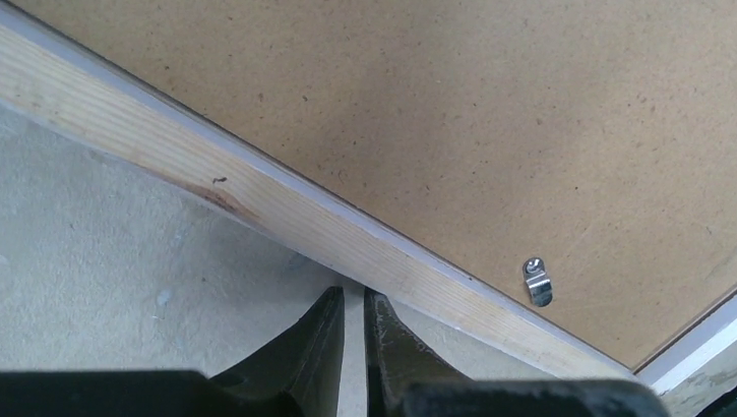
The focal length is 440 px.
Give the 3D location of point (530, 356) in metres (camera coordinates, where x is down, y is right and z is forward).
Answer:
(0.060, 0.066, 0.174)

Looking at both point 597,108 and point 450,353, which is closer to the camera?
point 597,108

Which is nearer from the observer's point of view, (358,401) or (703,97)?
(703,97)

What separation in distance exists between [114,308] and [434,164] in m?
0.106

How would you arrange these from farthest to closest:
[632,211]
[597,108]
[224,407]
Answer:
[632,211] → [597,108] → [224,407]

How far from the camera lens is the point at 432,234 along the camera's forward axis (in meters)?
0.144

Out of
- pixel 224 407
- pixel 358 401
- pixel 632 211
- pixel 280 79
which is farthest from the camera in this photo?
pixel 358 401

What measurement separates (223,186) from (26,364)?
8.7cm

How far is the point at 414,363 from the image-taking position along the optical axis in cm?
8.0

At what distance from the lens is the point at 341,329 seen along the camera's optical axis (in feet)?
0.417

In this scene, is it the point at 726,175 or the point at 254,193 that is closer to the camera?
the point at 254,193

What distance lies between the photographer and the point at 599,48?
4.93 inches

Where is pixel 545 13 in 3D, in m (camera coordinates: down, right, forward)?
(-0.052, 0.048, 0.117)

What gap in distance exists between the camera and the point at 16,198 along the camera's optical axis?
11.2 cm

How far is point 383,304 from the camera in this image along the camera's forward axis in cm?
12.0

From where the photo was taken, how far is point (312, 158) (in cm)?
12.4

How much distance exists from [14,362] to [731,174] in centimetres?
25.1

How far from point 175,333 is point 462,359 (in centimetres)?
10.9

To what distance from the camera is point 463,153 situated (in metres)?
0.132

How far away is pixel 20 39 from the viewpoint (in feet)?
0.304

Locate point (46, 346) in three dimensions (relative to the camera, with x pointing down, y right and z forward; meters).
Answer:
(0.042, -0.098, 0.132)

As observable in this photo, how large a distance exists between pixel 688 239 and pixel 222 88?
17.9cm

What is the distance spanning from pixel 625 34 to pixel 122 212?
15.0 centimetres
